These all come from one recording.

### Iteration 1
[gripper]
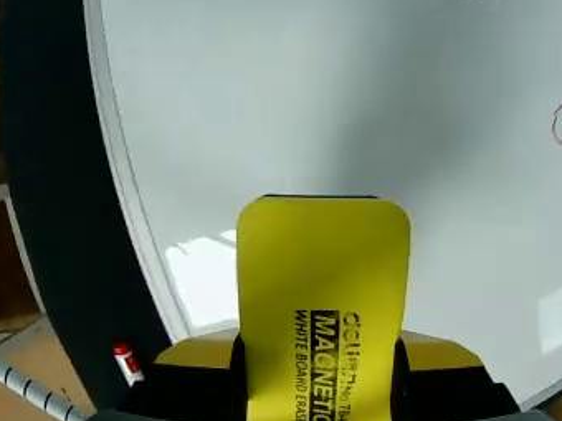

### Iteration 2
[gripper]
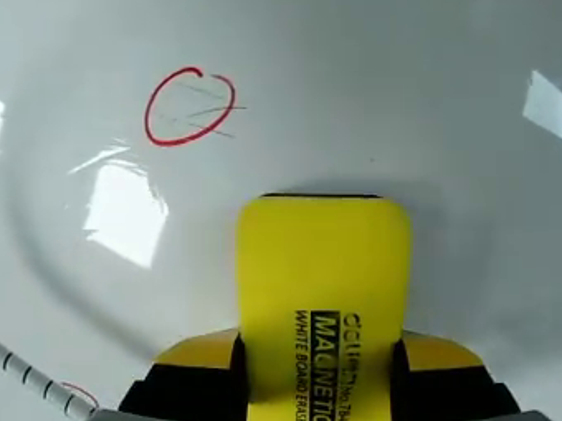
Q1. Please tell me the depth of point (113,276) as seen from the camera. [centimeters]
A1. 12.9

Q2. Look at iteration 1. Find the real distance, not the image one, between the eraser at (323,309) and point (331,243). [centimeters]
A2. 1.9

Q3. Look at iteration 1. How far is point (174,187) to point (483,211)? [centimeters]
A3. 22.7

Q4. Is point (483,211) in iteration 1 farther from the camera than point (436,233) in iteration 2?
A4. Yes

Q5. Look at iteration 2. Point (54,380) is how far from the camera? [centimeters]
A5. 14.0

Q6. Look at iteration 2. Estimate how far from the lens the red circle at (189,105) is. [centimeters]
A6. 12.0

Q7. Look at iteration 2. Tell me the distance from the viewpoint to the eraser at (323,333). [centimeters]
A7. 9.2

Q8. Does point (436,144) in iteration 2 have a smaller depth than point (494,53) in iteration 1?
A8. Yes

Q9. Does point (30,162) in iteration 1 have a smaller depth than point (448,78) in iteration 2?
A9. No

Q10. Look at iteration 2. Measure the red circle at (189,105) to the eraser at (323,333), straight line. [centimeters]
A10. 8.9

